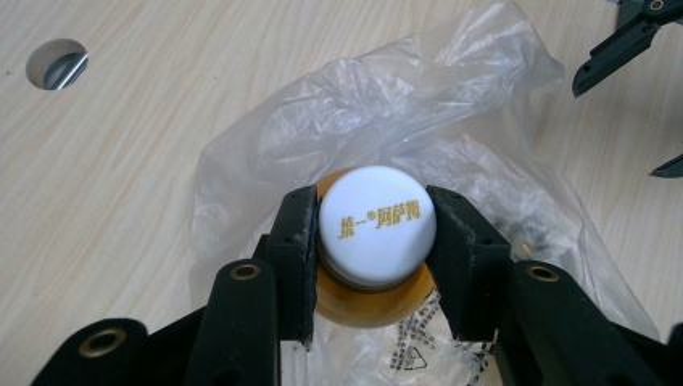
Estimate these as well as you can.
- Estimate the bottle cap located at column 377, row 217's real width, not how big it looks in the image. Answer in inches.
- 1.2 in
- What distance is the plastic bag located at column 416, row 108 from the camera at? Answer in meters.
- 0.234 m
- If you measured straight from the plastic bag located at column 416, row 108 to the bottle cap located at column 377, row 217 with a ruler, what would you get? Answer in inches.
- 6.3 in
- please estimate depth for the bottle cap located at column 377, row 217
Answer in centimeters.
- 9.2 cm
